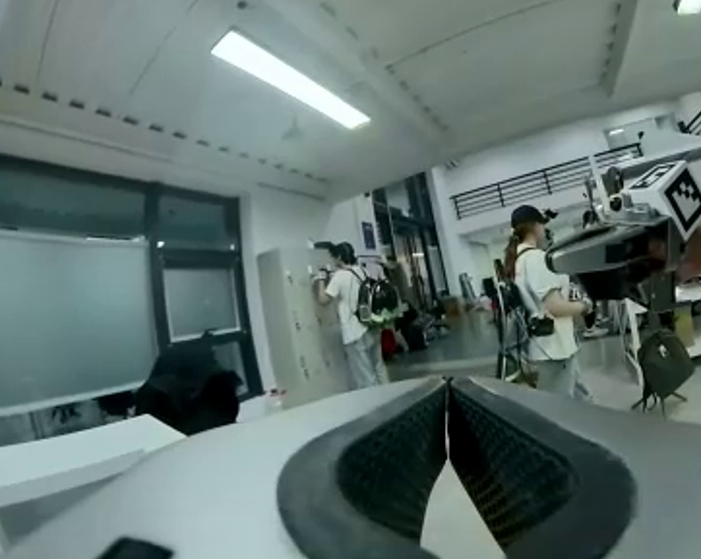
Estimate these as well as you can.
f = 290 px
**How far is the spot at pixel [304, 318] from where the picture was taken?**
around 3.07 m

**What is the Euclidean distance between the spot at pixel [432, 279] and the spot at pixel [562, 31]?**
around 3.93 m

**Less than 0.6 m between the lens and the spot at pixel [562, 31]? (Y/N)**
N

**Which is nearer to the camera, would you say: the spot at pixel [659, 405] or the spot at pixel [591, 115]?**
the spot at pixel [659, 405]

